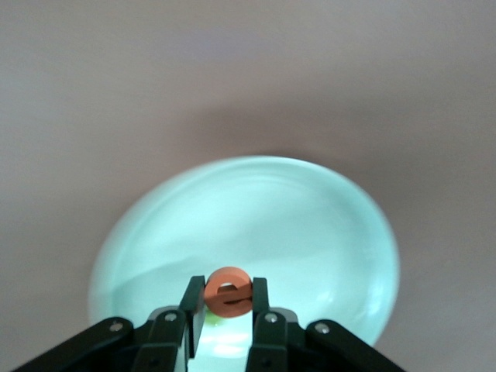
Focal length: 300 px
Measure the straight-line distance from the plate at (310, 226) to the point at (20, 98).
1: 19.0 cm
2: 33.2 cm
3: 57.9 cm
4: 101.2 cm
Answer:
1
Which has the larger depth value, the point at (20, 98) or the point at (48, 283)?
1: the point at (20, 98)
2: the point at (48, 283)
Answer:
2
What is the distance between the camera and the point at (269, 88)?
1: 1.9 cm
2: 4.0 cm
3: 18.4 cm
4: 8.6 cm
Answer:
3
From the camera, how far is the plate at (310, 226)?
1: 2.6 cm
2: 10.3 cm
3: 5.1 cm
4: 20.7 cm
Answer:
4
Checking: how far is the point at (34, 127) from my camera right now?
1: 16.9 cm
2: 9.6 cm
Answer:
1
The point at (48, 87) nearer to the lens than the point at (407, 142)?
1: No
2: Yes
Answer:
2
